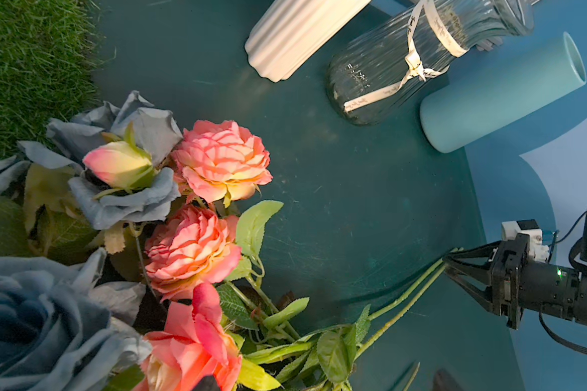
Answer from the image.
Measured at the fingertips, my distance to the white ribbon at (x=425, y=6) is 33.6 cm.
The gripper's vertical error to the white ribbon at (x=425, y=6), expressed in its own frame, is 8.6 cm up.
